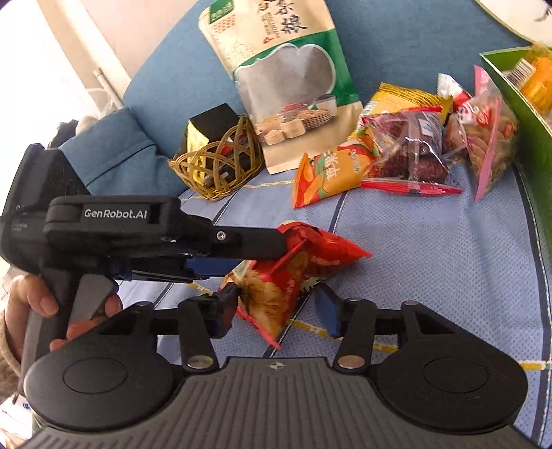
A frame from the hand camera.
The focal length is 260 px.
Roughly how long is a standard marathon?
About 42 kilometres
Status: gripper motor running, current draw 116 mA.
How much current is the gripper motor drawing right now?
The gripper motor is drawing 116 mA.
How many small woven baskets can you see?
Just one
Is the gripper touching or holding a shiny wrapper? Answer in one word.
Yes
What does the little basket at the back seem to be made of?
Woven wicker or cane
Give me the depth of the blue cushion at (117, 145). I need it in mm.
Approx. 497mm.
